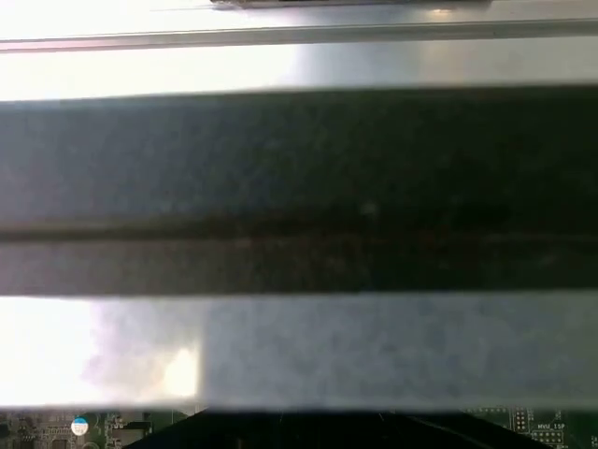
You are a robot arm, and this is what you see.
- pixel (166, 420) observed depth: 16.7cm.
- farther target (pixel (555, 435), pixel (263, 18)): Pixel (263, 18).
- pixel (530, 411) depth estimate: 16.2cm.
- pixel (166, 420) ↔ pixel (530, 411) distance: 16.2cm.
- straight-line distance pixel (263, 18) to pixel (555, 435): 24.9cm.
